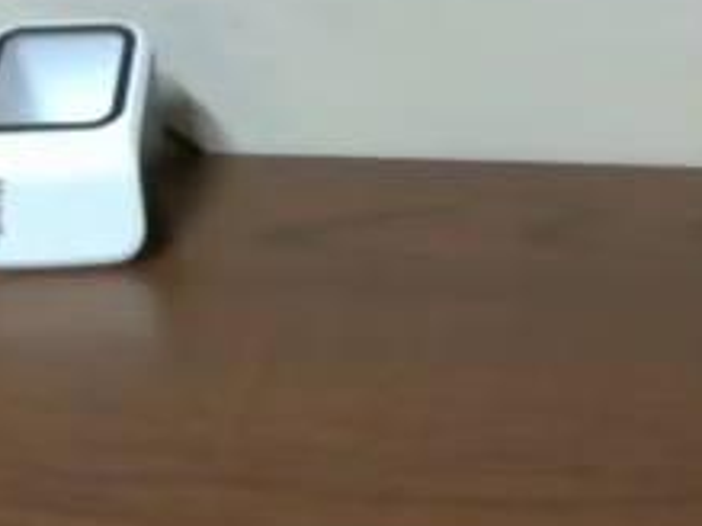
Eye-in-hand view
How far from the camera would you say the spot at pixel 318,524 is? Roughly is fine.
35 cm
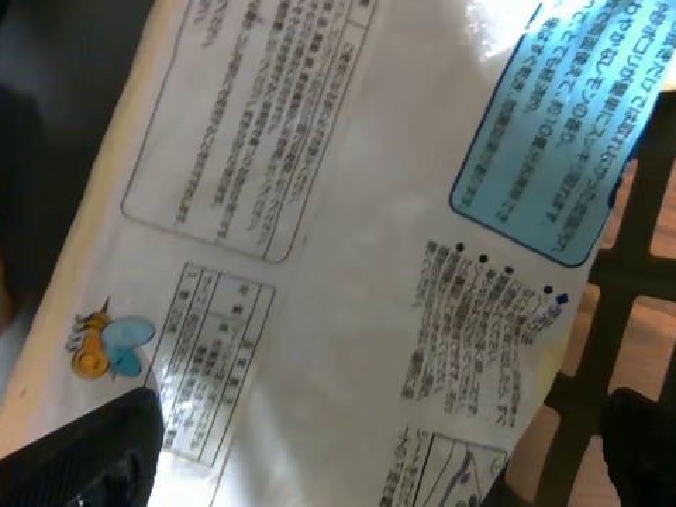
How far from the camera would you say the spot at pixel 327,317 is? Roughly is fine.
11 cm
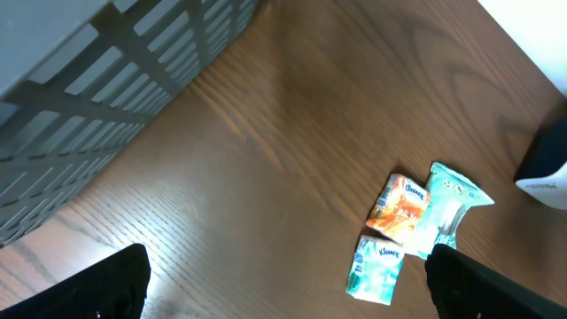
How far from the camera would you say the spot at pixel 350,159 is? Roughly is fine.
36 cm
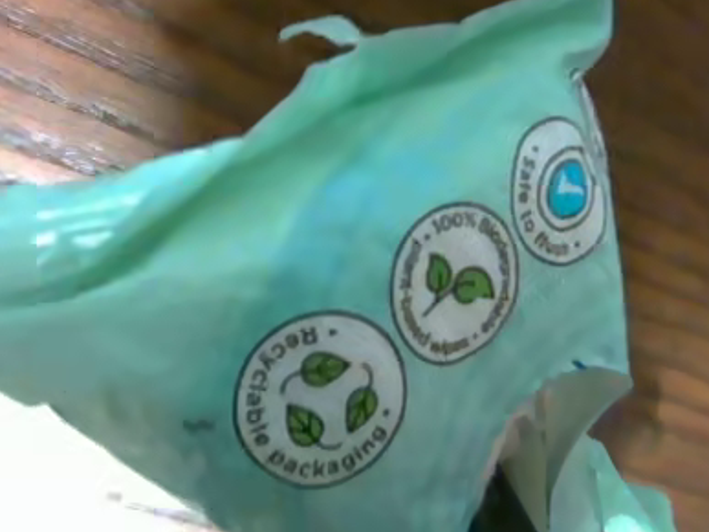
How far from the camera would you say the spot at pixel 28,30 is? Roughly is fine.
8 cm
